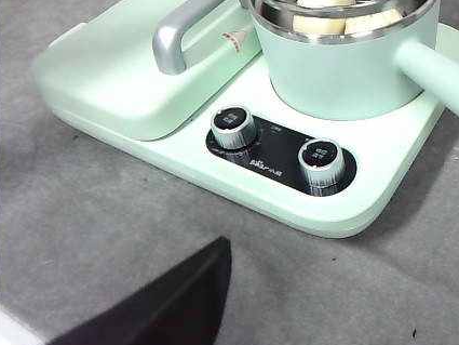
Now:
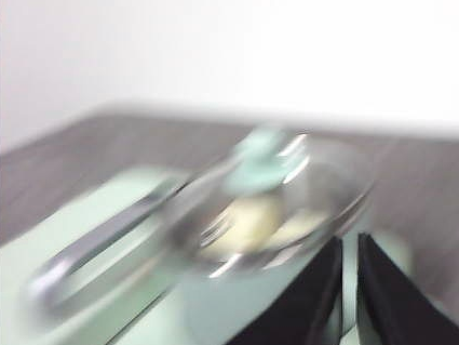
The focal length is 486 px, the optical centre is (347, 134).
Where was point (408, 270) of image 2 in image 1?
out of view
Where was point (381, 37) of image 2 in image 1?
out of view
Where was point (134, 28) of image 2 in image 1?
out of view
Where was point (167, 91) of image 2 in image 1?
out of view
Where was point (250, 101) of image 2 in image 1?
out of view
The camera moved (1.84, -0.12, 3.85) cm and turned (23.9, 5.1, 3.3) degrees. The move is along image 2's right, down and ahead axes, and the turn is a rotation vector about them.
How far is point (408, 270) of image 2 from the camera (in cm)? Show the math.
Match in image 1: out of view, so can't triangulate
Depth by eye: about 49.1 cm
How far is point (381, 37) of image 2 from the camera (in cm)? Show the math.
Match in image 1: out of view, so can't triangulate
Depth by eye: about 77.4 cm
